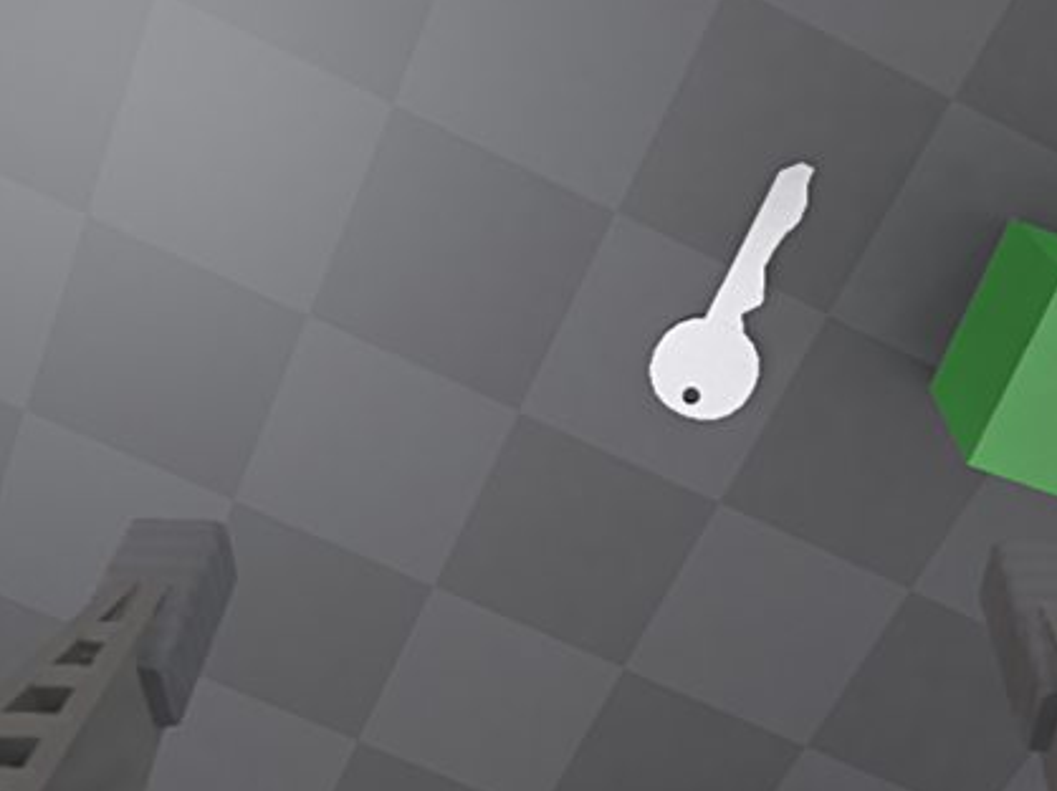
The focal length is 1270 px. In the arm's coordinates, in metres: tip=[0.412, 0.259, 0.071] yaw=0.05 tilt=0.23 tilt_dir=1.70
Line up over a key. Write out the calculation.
Key: pixel (719, 332)
Spot straight below the gripper: (641, 229)
Error right in the picture ≈ 0.016 m
Error up in the picture ≈ -0.019 m
Picture right, in the arm's axes = (cos(yaw), sin(yaw)) = (cos(0.05), sin(0.05)) = (0.999, 0.050)
Picture up, in the arm's axes = (-sin(yaw), cos(yaw)) = (-0.050, 0.999)
Move = error right · picture right + error up · picture up = 0.016 · (0.999, 0.050) + (-0.019) · (-0.050, 0.999) = (0.017, -0.018) m
New position = tip + move = (0.412, 0.259) + (0.017, -0.018) = (0.429, 0.241) m
Distance to move = √(0.017² + (-0.018)²) = 0.025 m
Lined up before moving (within 0.02 m)? 0.025 ≥ 0.02, so no
